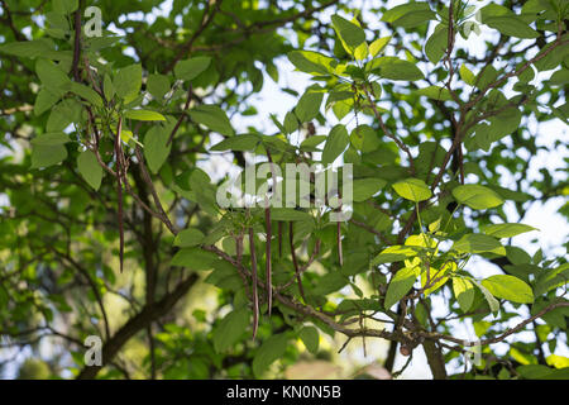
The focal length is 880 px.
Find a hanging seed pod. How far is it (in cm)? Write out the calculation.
Pixel: (119, 189)
Opposite edges: (119, 118), (122, 271)
Size in pixels = √((122 - 119)² + (271 - 118)²) = 153 px
Real size ≈ 28.9 cm
Depth = focal length · real size / size in pixels = 880 · 28.9 / 153 = 166.2 cm
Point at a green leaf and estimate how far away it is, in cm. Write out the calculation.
Pixel: (506, 229)
Opposite edges: (483, 230), (536, 229)
Size in pixels = √((536 - 483)² + (230 - 229)²) = 53 px
Real size ≈ 10.1 cm
Depth = focal length · real size / size in pixels = 880 · 10.1 / 53 = 167.7 cm
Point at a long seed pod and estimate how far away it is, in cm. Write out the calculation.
Pixel: (269, 236)
Opposite edges: (269, 151), (269, 315)
Size in pixels = 315 - 151 = 164 px
Real size ≈ 30.9 cm
Depth = focal length · real size / size in pixels = 880 · 30.9 / 164 = 165.8 cm
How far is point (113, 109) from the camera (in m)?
1.73
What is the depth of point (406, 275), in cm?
170.6
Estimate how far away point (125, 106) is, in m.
1.72
